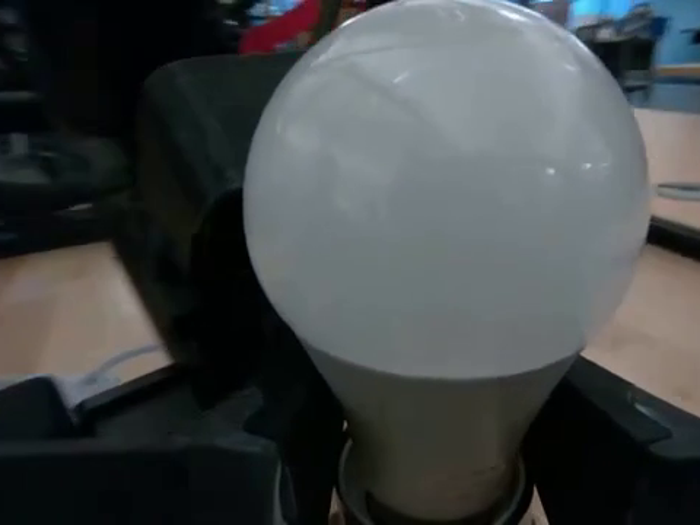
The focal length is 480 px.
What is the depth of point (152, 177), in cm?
11.1
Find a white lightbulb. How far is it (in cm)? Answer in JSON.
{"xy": [444, 204], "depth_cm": 5.8}
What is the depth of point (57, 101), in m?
0.139
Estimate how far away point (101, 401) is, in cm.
10.7
